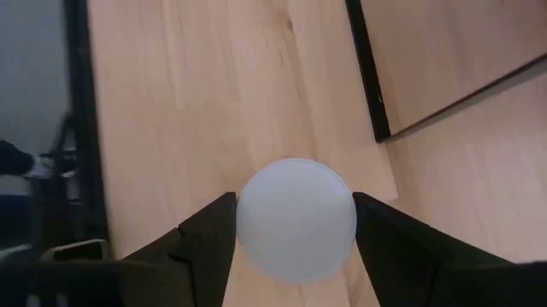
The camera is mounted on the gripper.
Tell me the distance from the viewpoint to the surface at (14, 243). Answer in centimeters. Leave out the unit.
18.1
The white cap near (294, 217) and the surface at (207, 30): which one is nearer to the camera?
white cap near (294, 217)
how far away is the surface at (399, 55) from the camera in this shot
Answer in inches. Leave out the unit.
7.7
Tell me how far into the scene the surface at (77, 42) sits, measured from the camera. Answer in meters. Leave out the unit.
0.206
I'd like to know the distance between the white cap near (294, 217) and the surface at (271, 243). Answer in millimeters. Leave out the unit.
13
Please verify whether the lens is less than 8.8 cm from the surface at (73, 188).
no
